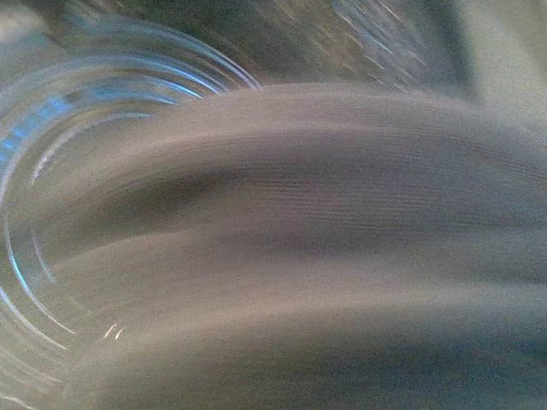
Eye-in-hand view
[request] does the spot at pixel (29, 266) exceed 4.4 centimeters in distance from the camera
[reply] yep
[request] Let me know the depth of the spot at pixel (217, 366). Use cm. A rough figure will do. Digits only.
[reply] 7
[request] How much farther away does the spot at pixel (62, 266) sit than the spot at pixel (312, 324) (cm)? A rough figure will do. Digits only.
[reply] 3
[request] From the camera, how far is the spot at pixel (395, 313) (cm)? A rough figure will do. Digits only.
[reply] 7
